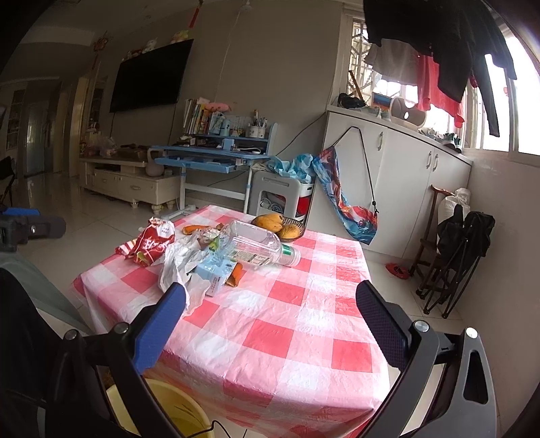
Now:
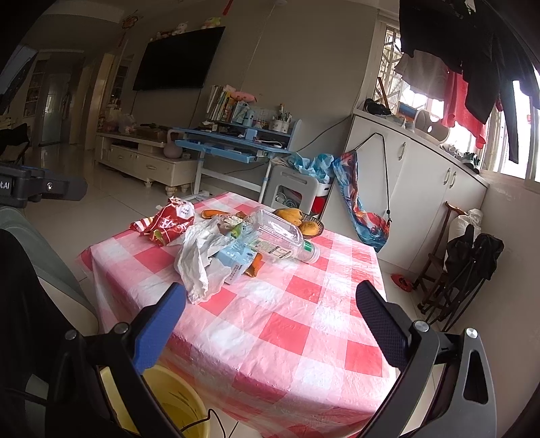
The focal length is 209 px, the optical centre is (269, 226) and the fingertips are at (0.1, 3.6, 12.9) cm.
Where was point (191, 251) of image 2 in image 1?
[171, 269]
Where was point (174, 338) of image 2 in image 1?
[164, 353]
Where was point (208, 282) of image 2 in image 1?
[189, 296]
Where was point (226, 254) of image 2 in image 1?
[204, 268]
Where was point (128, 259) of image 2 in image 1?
[116, 282]
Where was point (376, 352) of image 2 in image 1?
[364, 348]
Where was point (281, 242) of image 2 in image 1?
[258, 250]
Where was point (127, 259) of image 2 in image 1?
[115, 283]
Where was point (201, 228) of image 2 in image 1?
[180, 245]
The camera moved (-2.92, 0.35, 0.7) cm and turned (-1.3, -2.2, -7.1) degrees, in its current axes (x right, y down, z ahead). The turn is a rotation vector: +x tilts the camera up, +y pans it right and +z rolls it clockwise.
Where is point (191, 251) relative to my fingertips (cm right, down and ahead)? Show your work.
Same point in image 1: (171, 269)
Lens distortion: too large to triangulate
Depth: about 26.5 cm
Right of the camera: about -10.5 cm
Down from the camera: about 3.4 cm
Offset = (right, down, depth) - fingertips = (-10.5, 3.4, 26.5) - (0.1, 3.6, 12.9) = (-10.6, -0.2, 13.6) cm
Between the fingers? no
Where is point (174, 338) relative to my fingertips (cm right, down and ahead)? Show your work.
Same point in image 1: (164, 353)
Lens distortion: too large to triangulate
Depth: about 19.5 cm
Right of the camera: about -10.9 cm
Down from the camera: about 12.9 cm
Offset = (right, down, depth) - fingertips = (-10.9, 12.9, 19.5) - (0.1, 3.6, 12.9) = (-11.0, 9.3, 6.6) cm
Between the fingers? no
